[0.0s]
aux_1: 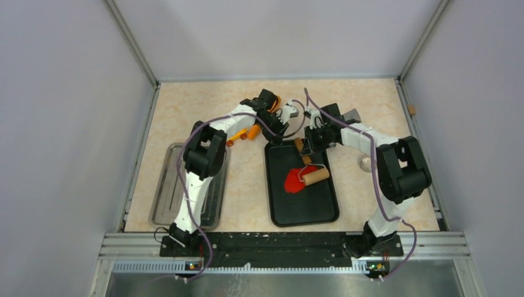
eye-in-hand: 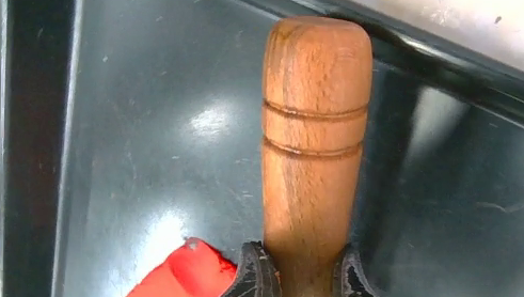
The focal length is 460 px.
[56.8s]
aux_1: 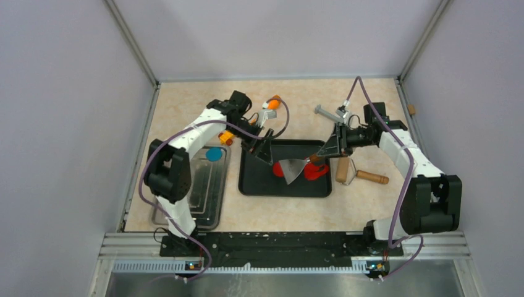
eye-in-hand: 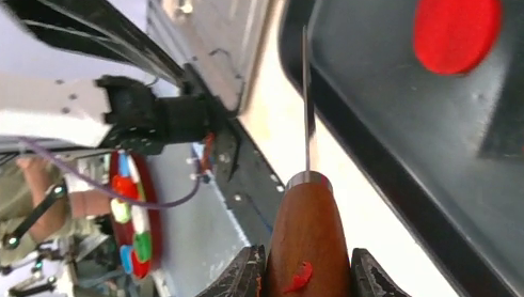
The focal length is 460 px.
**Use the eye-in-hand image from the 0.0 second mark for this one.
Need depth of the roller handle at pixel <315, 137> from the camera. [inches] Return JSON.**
{"answer_in": 4.6}

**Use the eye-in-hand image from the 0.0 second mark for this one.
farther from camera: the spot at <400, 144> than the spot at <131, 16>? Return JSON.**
{"answer": false}

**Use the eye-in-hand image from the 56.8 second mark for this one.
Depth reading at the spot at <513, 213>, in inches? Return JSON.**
{"answer_in": 9.9}

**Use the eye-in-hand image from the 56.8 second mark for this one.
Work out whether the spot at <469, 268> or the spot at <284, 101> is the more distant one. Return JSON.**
{"answer": "spot at <284, 101>"}

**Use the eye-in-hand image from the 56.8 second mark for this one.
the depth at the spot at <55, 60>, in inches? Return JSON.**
{"answer_in": 33.7}

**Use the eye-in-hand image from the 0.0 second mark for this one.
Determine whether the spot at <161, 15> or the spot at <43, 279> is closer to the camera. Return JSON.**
{"answer": "spot at <161, 15>"}

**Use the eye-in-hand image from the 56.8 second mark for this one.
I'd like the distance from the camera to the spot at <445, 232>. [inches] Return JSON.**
{"answer_in": 11.4}

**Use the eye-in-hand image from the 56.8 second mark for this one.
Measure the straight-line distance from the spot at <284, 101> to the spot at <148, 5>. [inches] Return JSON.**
{"answer_in": 19.0}

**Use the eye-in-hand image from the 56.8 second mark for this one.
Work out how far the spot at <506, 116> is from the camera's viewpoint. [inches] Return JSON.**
{"answer_in": 9.9}

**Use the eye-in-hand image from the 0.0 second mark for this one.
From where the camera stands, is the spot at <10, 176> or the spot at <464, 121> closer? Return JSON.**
{"answer": "spot at <464, 121>"}

